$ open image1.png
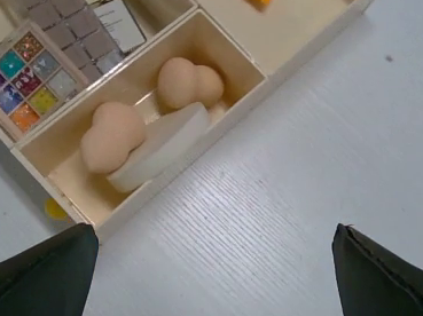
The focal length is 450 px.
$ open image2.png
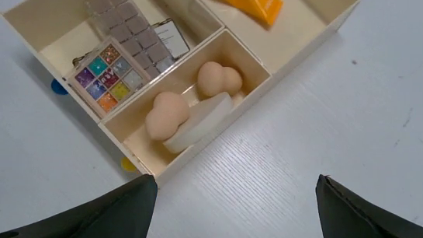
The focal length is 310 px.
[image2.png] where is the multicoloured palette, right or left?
left
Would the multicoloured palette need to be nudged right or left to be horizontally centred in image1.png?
right
